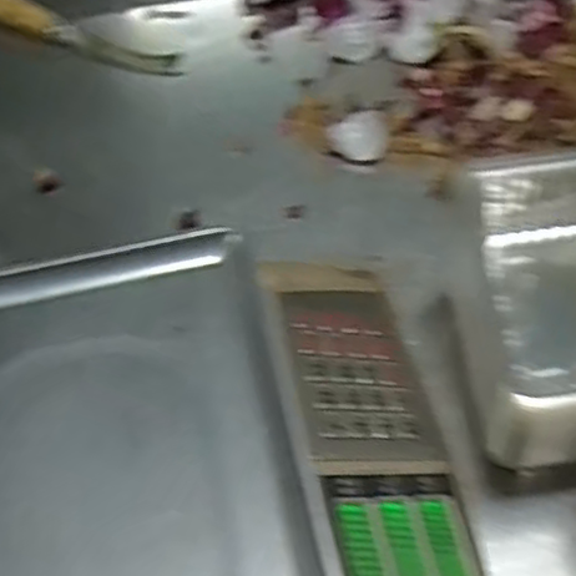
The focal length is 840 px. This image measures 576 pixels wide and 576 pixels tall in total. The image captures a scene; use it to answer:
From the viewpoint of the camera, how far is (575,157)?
0.551 metres

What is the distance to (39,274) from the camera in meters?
0.582

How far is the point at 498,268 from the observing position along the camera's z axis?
569 millimetres

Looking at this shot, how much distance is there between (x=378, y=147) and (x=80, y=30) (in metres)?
0.334

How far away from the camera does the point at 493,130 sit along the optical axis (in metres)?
0.735

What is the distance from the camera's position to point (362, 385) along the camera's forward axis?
57.2cm

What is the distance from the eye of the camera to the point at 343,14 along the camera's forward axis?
2.844 ft

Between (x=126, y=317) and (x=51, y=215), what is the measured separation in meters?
0.222

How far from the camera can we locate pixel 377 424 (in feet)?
1.814

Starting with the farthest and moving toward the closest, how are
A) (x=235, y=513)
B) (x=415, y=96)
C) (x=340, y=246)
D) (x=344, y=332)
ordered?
(x=415, y=96) > (x=340, y=246) > (x=344, y=332) > (x=235, y=513)

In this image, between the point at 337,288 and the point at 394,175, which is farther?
the point at 394,175

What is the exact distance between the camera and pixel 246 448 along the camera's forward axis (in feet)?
1.630

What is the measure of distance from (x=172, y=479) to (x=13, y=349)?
0.456ft

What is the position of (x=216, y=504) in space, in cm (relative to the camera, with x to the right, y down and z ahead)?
(-4.0, 12.4, 47.9)

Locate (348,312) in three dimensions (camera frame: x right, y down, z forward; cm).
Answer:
(4.5, 1.8, 61.3)

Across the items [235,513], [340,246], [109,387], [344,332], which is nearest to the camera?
[235,513]

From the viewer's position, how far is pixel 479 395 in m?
0.547

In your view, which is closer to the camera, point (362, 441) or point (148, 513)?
point (148, 513)

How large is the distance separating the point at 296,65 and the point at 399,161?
0.525 feet

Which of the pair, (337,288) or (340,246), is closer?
(337,288)

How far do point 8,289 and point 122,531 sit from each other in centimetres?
18.8

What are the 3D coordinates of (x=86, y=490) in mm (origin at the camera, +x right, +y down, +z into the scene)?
(-114, 118, 496)

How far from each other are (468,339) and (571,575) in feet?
0.578
